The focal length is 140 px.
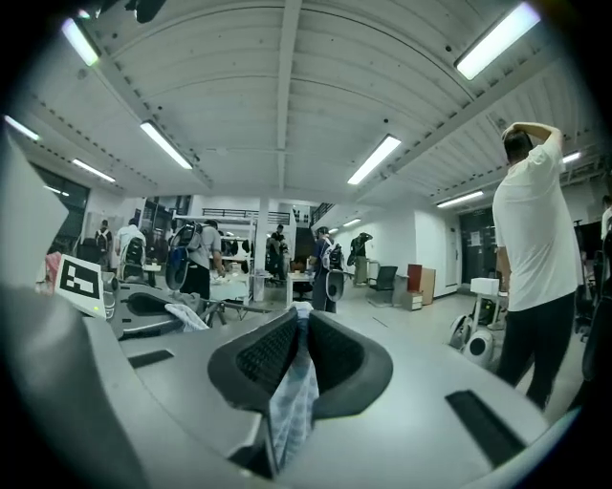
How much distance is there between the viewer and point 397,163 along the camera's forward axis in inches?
81.60

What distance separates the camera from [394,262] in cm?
365.8

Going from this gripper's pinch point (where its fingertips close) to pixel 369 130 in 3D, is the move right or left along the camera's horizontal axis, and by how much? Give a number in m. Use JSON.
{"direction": "right", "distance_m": 0.884}

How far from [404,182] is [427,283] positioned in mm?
2467

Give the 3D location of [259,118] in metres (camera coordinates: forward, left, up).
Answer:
(1.505, 0.605, 1.620)

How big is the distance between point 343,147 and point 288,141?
0.87 meters

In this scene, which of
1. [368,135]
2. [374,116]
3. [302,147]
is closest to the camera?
[374,116]

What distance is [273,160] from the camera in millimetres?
2445

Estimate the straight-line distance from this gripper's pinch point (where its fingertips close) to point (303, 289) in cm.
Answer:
317.3

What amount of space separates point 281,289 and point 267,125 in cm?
342.6

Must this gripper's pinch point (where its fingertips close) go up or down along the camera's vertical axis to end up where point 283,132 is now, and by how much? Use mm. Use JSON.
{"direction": "up", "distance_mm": 1487}

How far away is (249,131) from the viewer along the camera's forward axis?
1.71 meters

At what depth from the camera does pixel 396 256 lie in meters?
3.61

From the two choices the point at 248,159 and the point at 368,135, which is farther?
the point at 248,159

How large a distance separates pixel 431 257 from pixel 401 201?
1.72m

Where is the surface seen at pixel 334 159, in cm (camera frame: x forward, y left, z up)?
(231.7, -50.6, 146.6)

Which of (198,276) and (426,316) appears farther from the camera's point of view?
(426,316)

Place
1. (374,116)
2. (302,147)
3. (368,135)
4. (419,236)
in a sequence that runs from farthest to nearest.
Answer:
(419,236) → (302,147) → (368,135) → (374,116)

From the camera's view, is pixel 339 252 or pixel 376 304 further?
pixel 376 304

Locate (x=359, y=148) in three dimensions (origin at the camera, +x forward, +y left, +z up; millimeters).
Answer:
(1977, -850, 1485)

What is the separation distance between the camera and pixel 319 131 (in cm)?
171.6

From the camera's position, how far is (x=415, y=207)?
10.267ft

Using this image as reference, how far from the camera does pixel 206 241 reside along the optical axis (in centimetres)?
145.9

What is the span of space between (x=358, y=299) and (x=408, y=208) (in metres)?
2.79

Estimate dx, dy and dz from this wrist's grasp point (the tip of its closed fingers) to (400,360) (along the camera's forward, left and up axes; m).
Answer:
(1.053, -1.066, -1.282)

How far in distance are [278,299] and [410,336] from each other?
287.3 cm

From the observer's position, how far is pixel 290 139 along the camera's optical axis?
1.91 meters
